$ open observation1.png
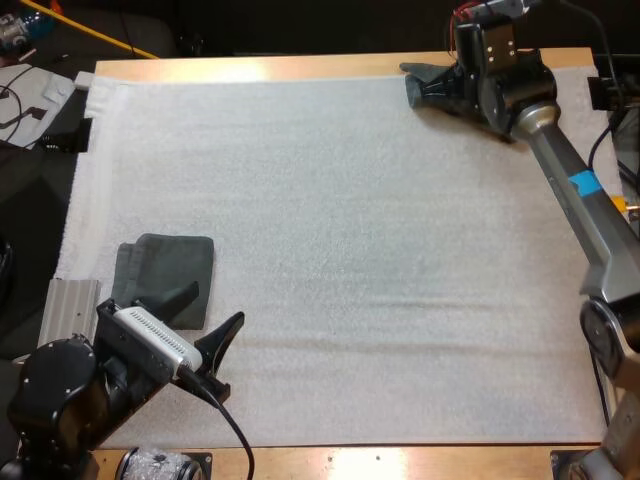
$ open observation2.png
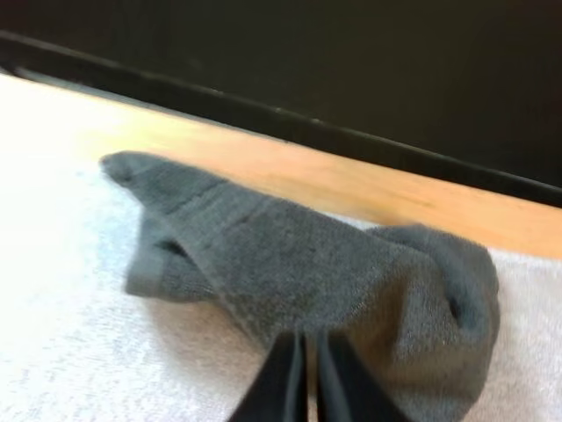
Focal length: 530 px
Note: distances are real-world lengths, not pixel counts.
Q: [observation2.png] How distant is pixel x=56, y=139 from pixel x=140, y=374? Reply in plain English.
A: Approximately 6.0 inches.
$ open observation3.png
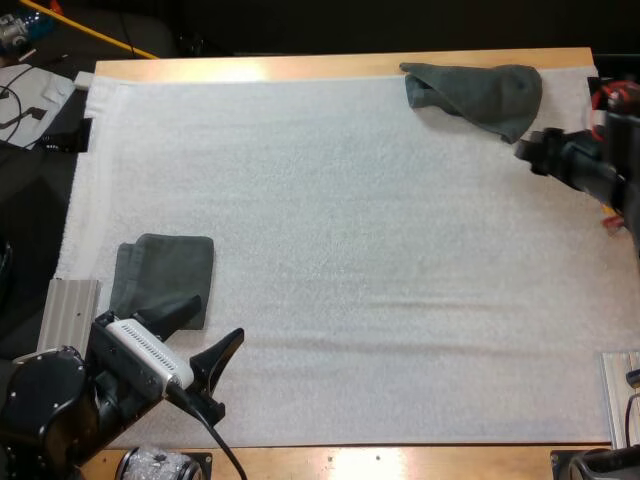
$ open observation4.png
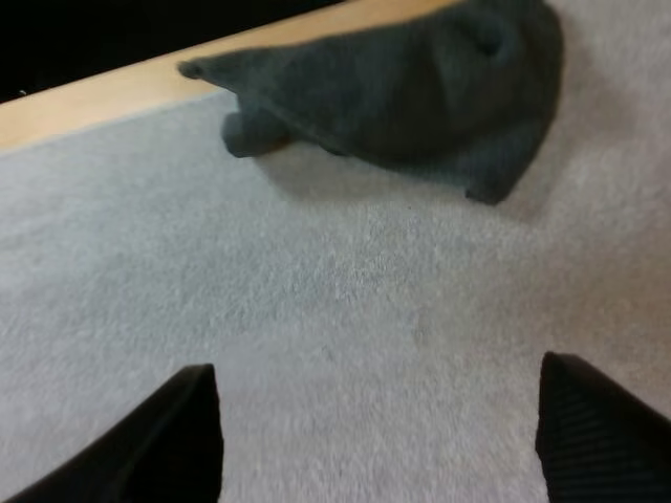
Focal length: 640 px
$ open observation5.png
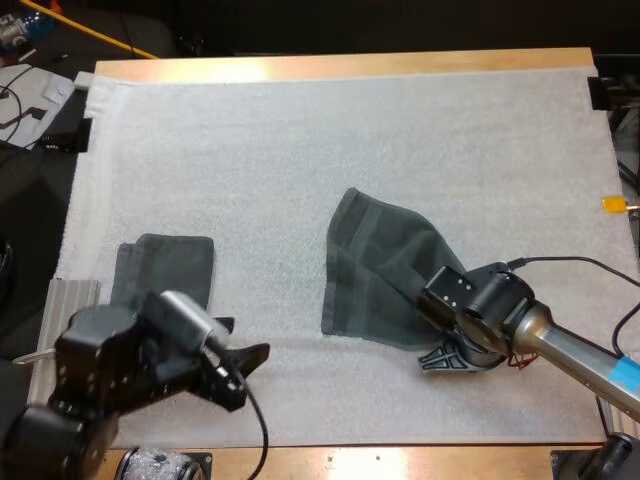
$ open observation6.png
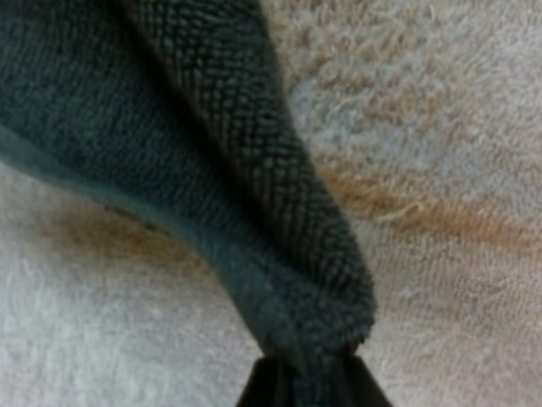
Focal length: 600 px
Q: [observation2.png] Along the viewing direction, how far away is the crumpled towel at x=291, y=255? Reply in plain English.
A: The depth is 11.3 inches.
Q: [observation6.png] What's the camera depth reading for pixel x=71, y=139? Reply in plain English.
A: Its depth is about 5.1 inches.
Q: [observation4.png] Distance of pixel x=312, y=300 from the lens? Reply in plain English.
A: Depth: 18.0 inches.
